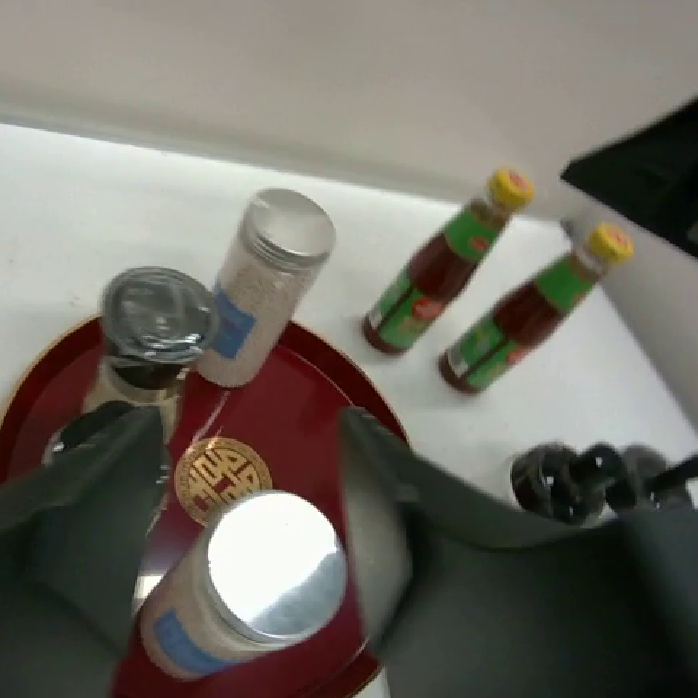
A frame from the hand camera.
Input: Would the tall silver-capped jar @ (265, 278) make it through a 3 centimeters-wide passage? Return a boolean.
Output: false
Input: Give me the range from the camera to the grey-capped shaker. In centimeters, please. A rough figure will do.
Output: 28 centimeters
Input: What depth would a depth sensor at the camera report for the short silver-capped jar @ (250, 583)? In centimeters, please. A rough figure will do.
Output: 21 centimeters
